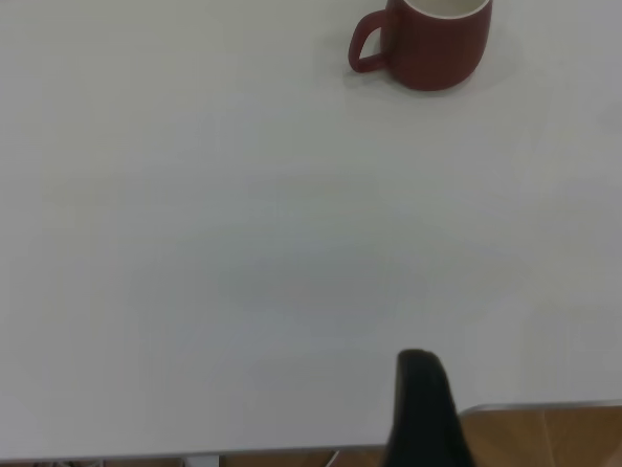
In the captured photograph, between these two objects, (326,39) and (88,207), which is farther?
(326,39)

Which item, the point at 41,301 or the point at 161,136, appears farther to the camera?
the point at 161,136

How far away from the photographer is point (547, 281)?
494mm

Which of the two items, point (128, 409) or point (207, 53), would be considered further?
point (207, 53)

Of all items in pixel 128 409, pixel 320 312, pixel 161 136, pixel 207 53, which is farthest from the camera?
pixel 207 53

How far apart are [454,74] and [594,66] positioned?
0.462 ft

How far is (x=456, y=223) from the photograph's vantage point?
51.8 cm

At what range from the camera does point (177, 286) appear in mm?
494

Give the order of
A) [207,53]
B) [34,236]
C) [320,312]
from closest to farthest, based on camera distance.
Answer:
[320,312], [34,236], [207,53]

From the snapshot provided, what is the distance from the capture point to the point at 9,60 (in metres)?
0.60

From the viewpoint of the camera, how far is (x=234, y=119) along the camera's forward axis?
569 mm

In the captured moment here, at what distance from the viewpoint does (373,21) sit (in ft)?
1.75

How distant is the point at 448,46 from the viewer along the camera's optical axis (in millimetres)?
522

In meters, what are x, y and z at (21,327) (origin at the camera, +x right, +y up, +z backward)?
(-0.214, -0.070, -0.480)

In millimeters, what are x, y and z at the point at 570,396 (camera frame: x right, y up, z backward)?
(183, -115, -452)

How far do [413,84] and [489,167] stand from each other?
0.10 metres

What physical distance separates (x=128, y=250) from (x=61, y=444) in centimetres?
15.0

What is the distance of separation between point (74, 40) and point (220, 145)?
18.7cm

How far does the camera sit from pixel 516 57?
600mm

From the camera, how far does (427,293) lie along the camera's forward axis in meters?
0.49

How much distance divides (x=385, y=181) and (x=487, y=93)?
0.13m

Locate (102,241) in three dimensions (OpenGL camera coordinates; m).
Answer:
(-0.166, -0.006, -0.513)

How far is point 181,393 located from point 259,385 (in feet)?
0.18
